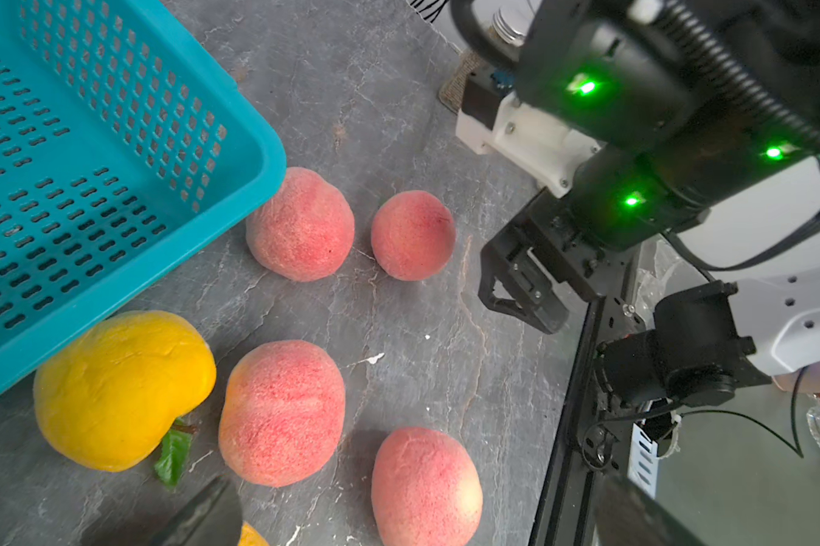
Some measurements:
How much must you move, and which ways, to put your fingers on the basket located at (53, 146)?
=> left by 247 millimeters, up by 28 millimeters and forward by 219 millimeters
Is the pink round toy peach located at (415, 233) still farther away than 200 millimeters along the line the tool tip is pointing?
=> yes
How far to the side of the end effector does the pink-red round toy peach located at (427, 489) lie?
=> right by 6 millimeters
Distance the end effector must still advance to draw level with the pink-red round toy peach located at (427, 489)?
=> approximately 100 millimeters
